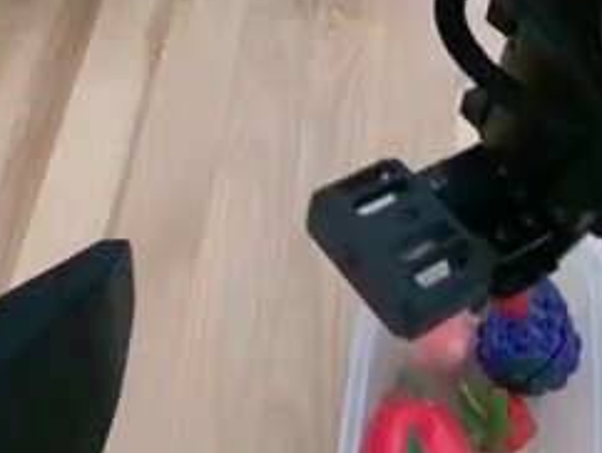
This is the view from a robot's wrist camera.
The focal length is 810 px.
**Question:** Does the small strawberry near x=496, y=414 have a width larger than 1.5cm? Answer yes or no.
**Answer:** yes

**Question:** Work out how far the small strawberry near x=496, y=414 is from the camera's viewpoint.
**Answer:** 36.5cm

